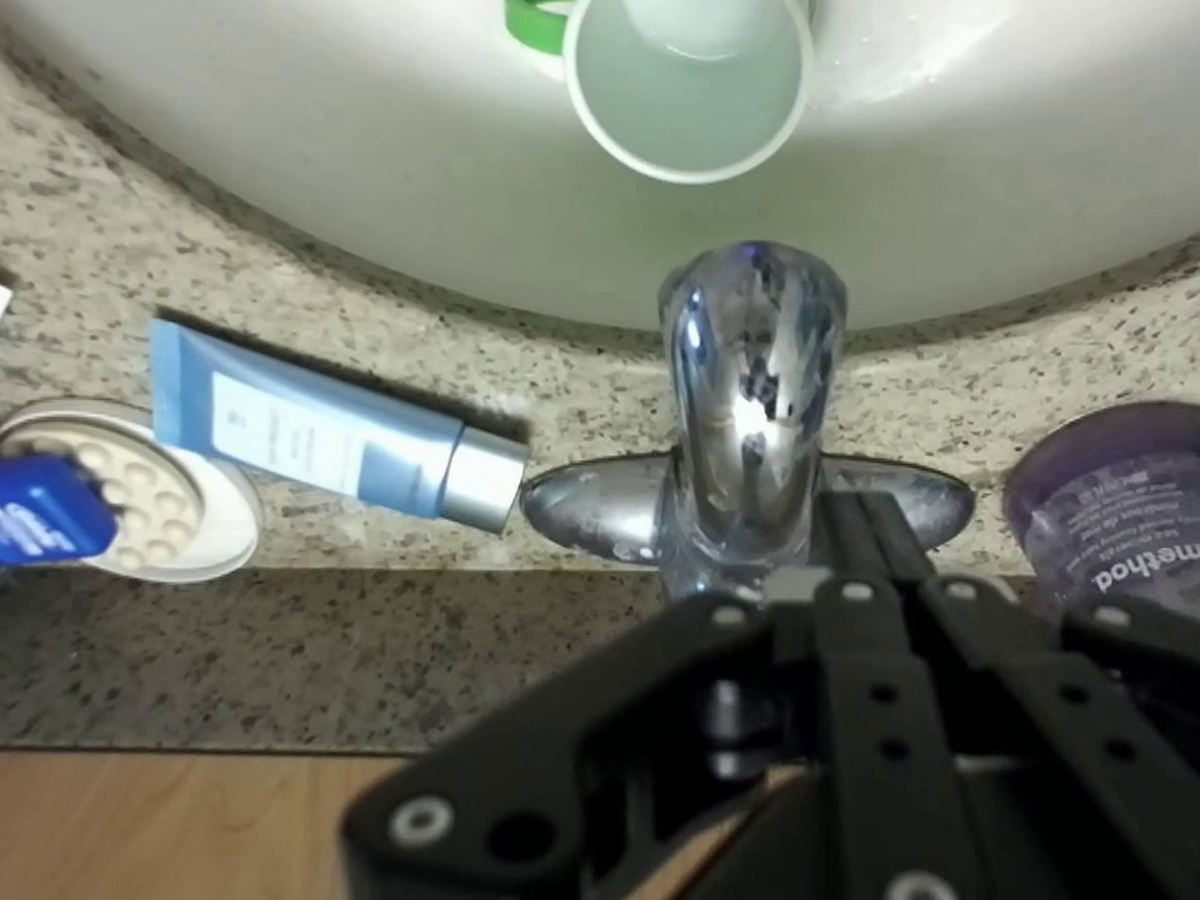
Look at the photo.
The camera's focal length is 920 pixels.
Starting from the middle of the photo, should the arm slide right or left to touch the purple soap bottle located at (1148, 514)?
Right
After a vertical flip (top swapped with bottom), which half of the image would the purple soap bottle located at (1148, 514) be in, left or right?
Right
Exchanging the chrome tap located at (753, 375) with the blue tube located at (316, 420), does the blue tube located at (316, 420) travel toward the image's right or left side?
Right
Going from the top of the image toward the bottom, which do you get to later: the purple soap bottle located at (1148, 514) or the chrome tap located at (753, 375)?
The purple soap bottle
Reading the picture upward from its lower edge, which comes last, the purple soap bottle located at (1148, 514) or the chrome tap located at (753, 375)?
The chrome tap
Suppose you trimmed away the left half of the picture. Would most of the blue tube located at (316, 420) remain?
No
